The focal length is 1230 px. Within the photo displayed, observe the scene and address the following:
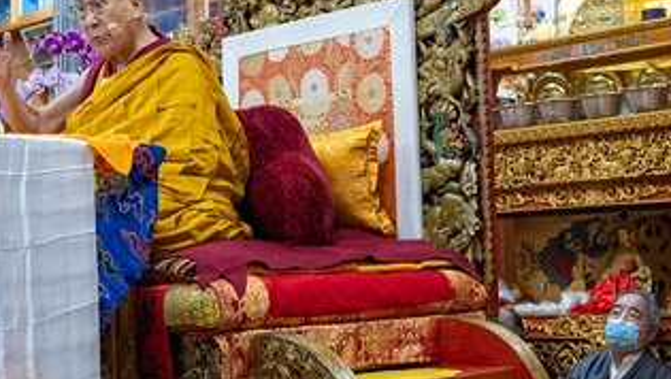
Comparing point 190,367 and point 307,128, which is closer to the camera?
point 190,367

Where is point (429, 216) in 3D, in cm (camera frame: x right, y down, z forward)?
(31, 9, 410)

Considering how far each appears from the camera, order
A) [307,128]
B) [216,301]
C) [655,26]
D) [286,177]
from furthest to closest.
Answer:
1. [655,26]
2. [307,128]
3. [286,177]
4. [216,301]

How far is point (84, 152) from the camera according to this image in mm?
2897

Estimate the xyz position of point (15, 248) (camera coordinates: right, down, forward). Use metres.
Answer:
(-0.70, 0.13, 2.71)

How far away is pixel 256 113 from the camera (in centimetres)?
400

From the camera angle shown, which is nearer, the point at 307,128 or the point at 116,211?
the point at 116,211

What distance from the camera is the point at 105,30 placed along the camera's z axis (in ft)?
12.9

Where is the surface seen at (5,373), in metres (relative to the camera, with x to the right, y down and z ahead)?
(-0.71, 0.40, 2.66)

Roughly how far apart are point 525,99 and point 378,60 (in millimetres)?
2150

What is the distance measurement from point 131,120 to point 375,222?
0.93 m

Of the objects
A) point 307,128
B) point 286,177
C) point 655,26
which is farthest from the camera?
point 655,26

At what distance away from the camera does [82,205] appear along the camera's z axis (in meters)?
2.88

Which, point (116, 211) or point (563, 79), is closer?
point (116, 211)

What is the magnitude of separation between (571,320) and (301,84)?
6.21 feet

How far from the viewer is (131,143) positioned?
3069 mm

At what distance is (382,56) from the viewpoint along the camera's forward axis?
4.22m

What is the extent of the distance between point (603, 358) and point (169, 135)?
7.60 feet

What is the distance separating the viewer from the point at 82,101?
4240 millimetres

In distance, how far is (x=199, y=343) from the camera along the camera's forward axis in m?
3.14

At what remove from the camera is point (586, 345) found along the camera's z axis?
5.53 metres

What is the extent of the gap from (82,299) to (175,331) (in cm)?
37

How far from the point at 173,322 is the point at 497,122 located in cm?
314
